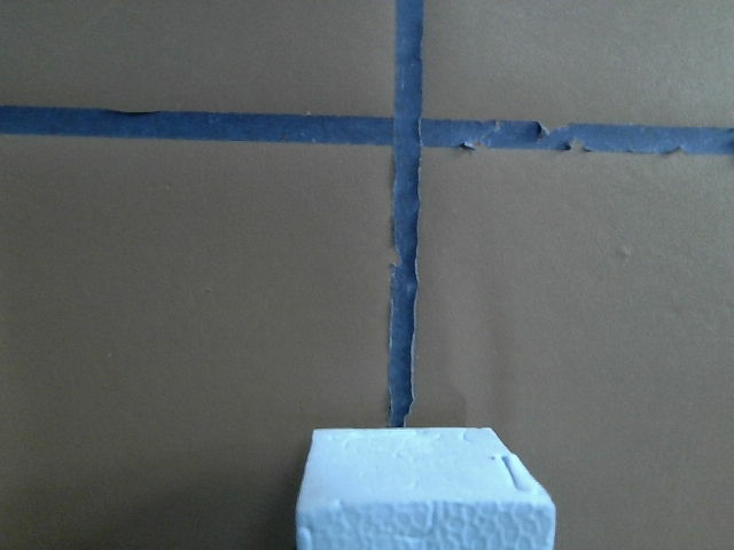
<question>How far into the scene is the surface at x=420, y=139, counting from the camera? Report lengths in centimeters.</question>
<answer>18.8 cm</answer>
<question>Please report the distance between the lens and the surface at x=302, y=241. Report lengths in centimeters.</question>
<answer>18.8 cm</answer>
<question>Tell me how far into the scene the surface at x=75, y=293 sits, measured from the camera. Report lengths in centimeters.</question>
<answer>18.5 cm</answer>
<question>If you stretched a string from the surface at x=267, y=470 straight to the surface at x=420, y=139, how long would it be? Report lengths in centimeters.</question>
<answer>13.0 cm</answer>
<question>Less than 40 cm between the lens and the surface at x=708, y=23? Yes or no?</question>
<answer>yes</answer>
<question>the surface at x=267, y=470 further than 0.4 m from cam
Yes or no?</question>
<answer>no</answer>
